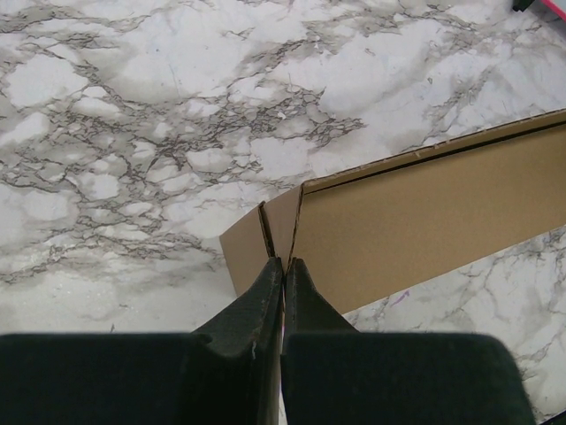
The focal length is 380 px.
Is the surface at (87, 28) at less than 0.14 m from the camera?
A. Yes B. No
B. No
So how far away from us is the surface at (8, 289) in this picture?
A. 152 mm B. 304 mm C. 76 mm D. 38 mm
B. 304 mm
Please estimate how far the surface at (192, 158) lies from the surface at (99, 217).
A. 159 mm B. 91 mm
B. 91 mm
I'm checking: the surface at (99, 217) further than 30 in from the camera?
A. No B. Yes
A. No
